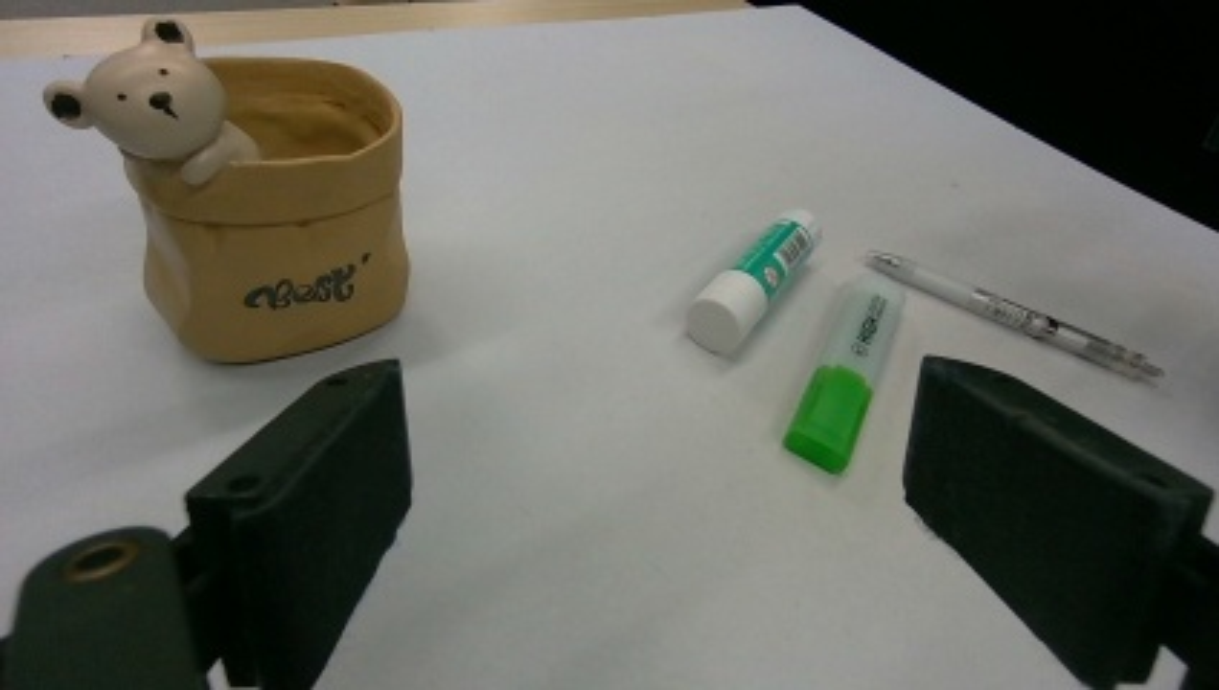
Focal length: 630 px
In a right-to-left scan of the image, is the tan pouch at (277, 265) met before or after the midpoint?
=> After
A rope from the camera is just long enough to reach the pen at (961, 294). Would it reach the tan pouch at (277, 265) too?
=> Yes
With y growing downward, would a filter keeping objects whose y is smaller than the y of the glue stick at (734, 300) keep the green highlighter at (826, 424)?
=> No
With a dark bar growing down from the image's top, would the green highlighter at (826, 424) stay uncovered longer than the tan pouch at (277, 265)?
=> Yes
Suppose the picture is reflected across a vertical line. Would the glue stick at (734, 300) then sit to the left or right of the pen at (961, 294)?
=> Right
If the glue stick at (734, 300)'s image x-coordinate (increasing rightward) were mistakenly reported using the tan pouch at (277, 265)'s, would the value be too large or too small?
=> Too small
